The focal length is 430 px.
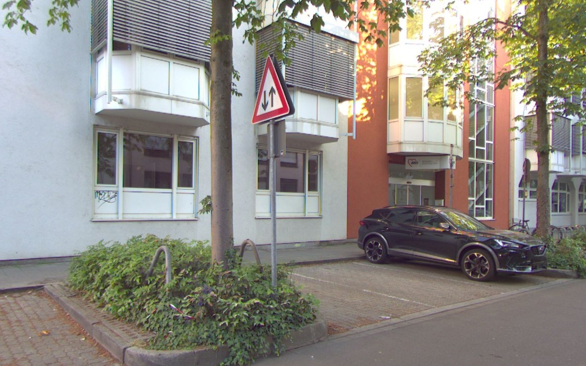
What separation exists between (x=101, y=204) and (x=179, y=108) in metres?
2.84

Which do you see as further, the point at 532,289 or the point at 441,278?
the point at 441,278

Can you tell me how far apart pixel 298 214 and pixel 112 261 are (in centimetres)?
855

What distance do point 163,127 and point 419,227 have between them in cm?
675

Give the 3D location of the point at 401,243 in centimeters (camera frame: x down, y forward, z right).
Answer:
(147, 1093, 269)

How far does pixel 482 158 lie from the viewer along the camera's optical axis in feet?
74.8

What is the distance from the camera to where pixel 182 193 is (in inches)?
434

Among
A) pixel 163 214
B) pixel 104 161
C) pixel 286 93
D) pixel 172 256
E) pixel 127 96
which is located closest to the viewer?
pixel 286 93

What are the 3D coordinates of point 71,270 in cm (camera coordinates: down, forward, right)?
(128, 615, -336)

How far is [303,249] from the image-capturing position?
12.4 metres

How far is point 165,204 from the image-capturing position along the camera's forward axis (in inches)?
422

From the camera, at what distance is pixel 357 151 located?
52.8 ft

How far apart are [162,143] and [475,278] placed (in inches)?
387

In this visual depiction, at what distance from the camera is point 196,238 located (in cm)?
645

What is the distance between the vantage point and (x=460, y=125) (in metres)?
21.2

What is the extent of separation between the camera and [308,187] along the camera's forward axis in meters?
16.0

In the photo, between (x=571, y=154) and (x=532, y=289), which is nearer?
(x=532, y=289)

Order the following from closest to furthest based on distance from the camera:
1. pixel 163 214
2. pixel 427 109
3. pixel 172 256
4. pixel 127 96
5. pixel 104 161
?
pixel 172 256, pixel 127 96, pixel 163 214, pixel 104 161, pixel 427 109

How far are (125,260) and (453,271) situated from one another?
25.0 ft

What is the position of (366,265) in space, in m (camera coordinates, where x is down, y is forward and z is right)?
(1.95, 10.51, 1.79)

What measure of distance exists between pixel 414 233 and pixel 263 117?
6668 mm

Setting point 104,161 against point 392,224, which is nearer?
point 392,224

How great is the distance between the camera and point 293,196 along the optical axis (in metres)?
13.7
